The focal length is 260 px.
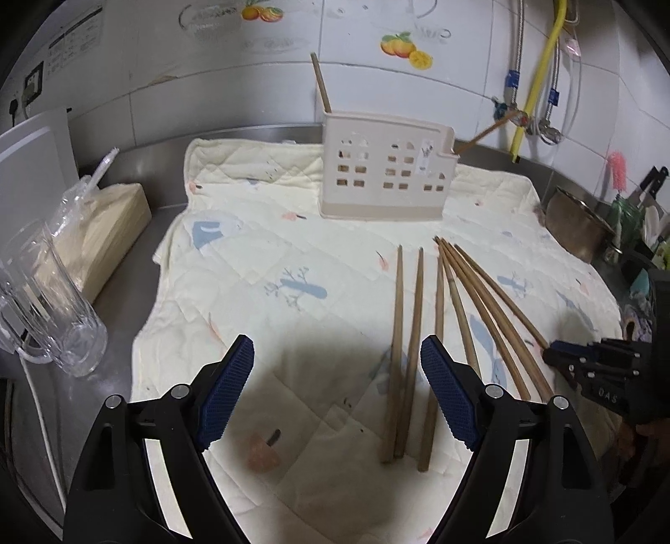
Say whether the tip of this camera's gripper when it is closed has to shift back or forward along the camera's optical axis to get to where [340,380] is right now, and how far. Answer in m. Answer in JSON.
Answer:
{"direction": "forward", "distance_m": 0.046}

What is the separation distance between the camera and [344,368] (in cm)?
18.4

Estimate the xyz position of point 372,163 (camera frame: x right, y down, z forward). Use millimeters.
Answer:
(44, -134, 303)

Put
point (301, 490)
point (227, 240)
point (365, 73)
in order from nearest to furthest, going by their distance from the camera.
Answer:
point (301, 490)
point (227, 240)
point (365, 73)

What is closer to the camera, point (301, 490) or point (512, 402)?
point (512, 402)

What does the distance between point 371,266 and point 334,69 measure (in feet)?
1.05

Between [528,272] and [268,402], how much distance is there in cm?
35.8

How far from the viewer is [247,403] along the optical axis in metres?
0.15

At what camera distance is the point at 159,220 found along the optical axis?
1.126ft

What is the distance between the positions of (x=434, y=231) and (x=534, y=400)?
0.26m

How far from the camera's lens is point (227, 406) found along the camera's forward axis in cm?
7.7

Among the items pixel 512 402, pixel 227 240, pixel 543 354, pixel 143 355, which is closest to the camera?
pixel 512 402

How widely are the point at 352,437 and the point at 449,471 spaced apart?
7.4 cm

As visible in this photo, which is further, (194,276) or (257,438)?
(194,276)

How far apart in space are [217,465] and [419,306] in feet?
0.70

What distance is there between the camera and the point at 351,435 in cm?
14.4

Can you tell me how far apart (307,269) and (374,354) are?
0.12 m

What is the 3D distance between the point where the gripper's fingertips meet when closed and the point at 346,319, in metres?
0.09

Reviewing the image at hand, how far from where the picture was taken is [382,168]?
1.010 ft

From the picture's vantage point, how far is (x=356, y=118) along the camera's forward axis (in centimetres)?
26.2

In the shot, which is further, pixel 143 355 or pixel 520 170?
pixel 520 170

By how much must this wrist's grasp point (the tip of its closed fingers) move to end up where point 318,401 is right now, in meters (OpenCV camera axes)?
(-0.013, 0.056, 0.031)

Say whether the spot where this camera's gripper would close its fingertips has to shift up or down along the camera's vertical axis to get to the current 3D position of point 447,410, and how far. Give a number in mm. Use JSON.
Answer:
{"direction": "down", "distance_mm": 17}

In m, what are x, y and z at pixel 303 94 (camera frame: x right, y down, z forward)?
(-0.054, -0.281, 0.340)

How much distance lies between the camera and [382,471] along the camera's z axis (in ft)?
0.41

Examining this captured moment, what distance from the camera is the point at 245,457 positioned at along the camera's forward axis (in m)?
0.12

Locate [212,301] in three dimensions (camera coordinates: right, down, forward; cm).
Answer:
(-11.7, 2.9, 22.1)
